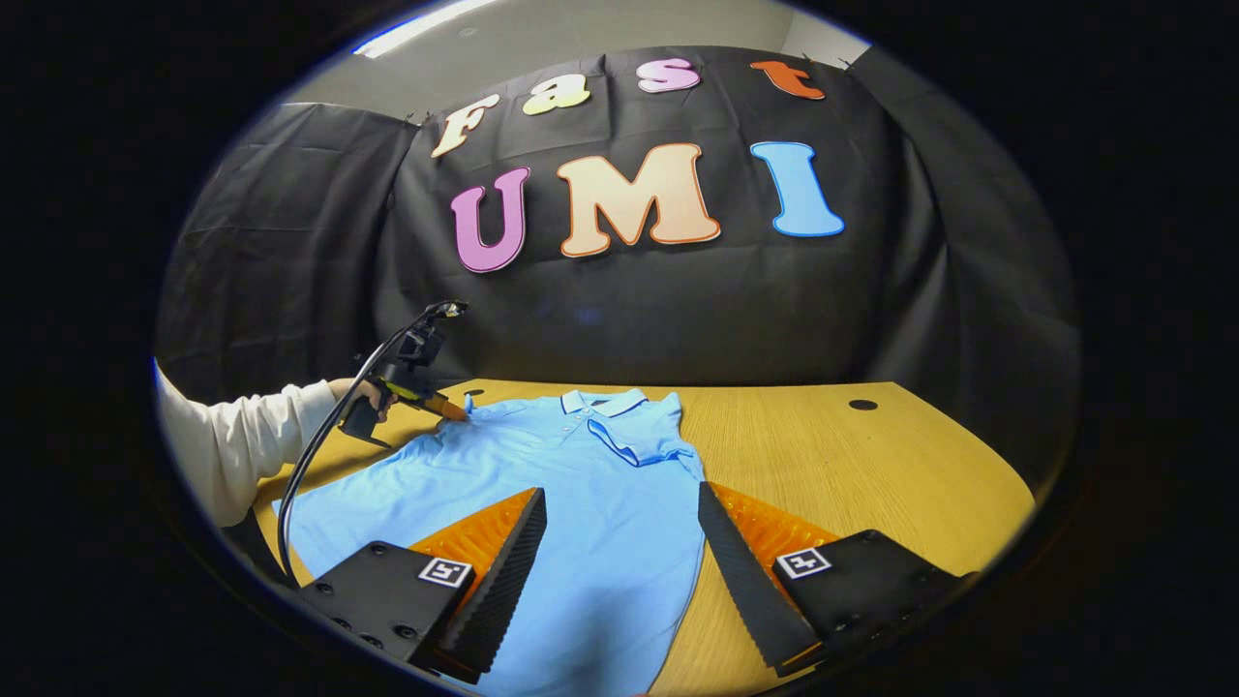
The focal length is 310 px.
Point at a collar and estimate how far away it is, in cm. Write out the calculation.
Location: (625, 400)
Endpoints: (561, 404), (643, 402)
Apparent size = √((643 − 561)² + (404 − 402)²) = 82 px
Real size ≈ 15.2 cm
Depth = focal length × real size / apparent size = 310 × 15.2 / 82 = 57.5 cm
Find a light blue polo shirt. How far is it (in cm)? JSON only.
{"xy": [591, 446], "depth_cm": 40.1}
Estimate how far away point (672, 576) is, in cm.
18.4
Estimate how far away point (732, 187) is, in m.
0.565
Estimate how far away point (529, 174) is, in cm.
66.8
